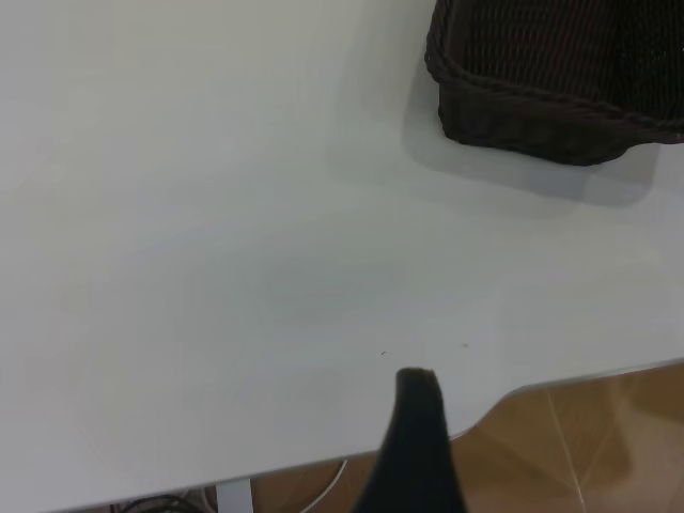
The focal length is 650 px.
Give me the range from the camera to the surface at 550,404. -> Close to 119.1 centimeters.
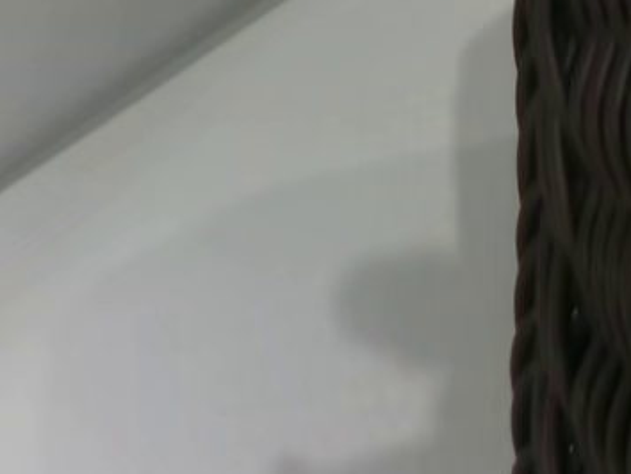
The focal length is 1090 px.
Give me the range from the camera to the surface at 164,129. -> Close to 36.6 centimeters.
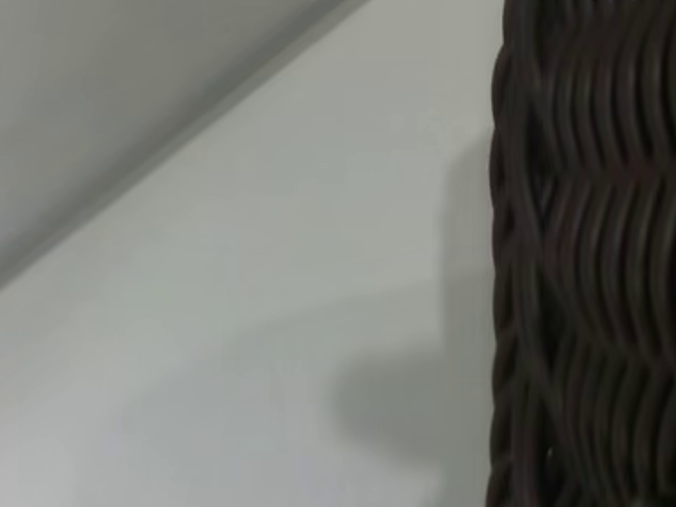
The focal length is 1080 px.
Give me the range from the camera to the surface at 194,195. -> Close to 36.5 centimeters.
